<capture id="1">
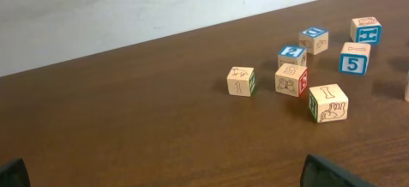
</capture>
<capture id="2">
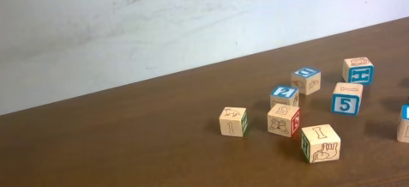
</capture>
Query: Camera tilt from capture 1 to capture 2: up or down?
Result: Up.
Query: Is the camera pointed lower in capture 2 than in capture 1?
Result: No.
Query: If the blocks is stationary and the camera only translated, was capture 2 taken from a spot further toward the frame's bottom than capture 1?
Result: No.
